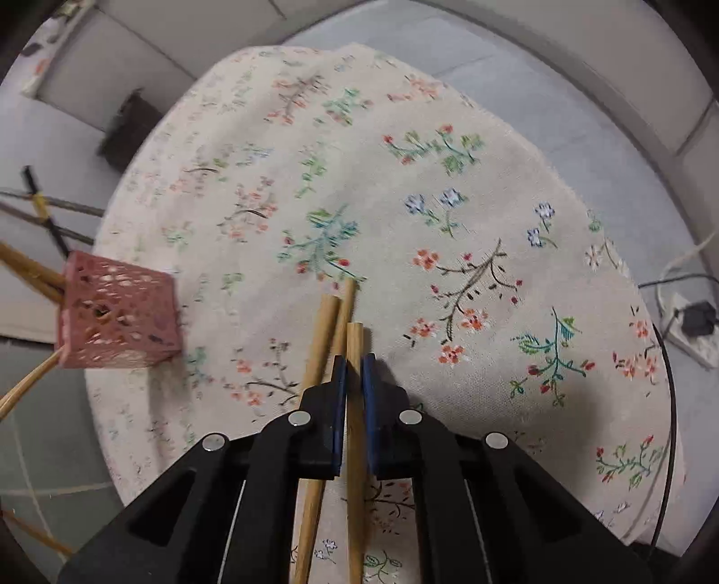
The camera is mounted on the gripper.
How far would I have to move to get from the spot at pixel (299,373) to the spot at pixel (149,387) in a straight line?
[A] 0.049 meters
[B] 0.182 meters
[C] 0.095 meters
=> B
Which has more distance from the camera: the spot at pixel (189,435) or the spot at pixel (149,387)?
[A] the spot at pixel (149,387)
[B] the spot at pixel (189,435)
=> A
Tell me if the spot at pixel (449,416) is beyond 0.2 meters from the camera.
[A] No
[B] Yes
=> A
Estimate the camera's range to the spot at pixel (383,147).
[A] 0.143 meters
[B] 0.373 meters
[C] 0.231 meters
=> A
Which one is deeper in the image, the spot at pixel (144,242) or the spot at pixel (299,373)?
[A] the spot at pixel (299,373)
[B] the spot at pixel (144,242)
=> B
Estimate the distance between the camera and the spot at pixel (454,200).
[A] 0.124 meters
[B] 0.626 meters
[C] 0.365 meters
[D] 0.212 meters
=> A
